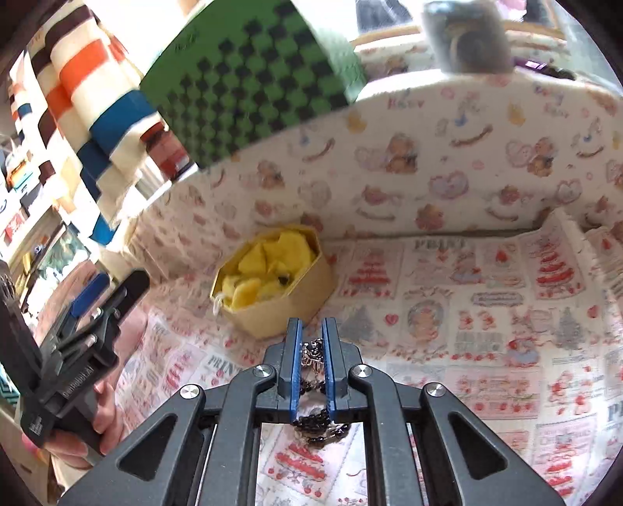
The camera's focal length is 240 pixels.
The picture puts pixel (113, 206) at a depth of 290 mm.
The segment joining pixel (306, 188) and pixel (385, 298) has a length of 134 mm.
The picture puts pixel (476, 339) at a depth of 129 mm.
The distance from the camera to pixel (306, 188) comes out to 237 mm.
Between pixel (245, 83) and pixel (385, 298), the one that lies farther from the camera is pixel (385, 298).
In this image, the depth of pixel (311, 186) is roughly 233 mm.
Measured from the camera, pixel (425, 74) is 150 mm away.
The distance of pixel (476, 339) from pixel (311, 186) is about 201 mm.
